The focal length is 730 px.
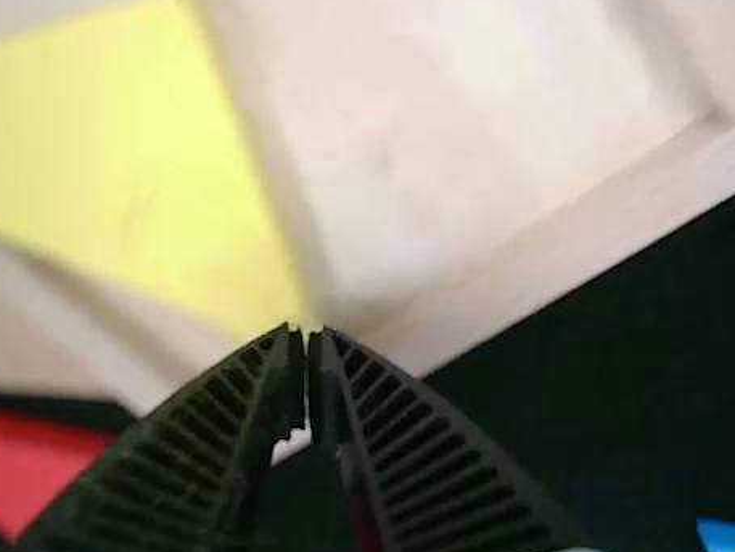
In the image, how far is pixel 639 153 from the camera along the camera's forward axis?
11.8 centimetres

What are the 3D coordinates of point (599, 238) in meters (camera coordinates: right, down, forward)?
(0.038, -0.006, 0.122)

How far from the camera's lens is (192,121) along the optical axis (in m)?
0.118

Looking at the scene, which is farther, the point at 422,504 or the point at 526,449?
the point at 526,449

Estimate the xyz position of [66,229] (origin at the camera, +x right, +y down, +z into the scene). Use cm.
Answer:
(-5.3, -0.8, 12.8)

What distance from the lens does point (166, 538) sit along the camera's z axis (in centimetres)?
8.4

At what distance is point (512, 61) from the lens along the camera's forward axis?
112 mm

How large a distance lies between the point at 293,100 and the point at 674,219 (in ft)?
0.218

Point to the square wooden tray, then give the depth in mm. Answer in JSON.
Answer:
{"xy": [620, 216], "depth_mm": 119}

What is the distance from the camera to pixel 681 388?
0.145 meters

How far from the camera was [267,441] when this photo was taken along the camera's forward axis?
0.111 m

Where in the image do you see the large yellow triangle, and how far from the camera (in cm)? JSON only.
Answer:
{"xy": [90, 152], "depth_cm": 12.0}

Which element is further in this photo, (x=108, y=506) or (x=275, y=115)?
(x=275, y=115)

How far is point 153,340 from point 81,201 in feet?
0.097

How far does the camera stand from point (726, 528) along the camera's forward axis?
162 millimetres

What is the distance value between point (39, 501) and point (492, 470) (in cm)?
10.6

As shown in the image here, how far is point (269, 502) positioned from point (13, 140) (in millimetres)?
93

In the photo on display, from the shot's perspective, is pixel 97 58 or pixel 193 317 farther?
pixel 193 317

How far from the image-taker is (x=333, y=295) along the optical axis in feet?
0.438
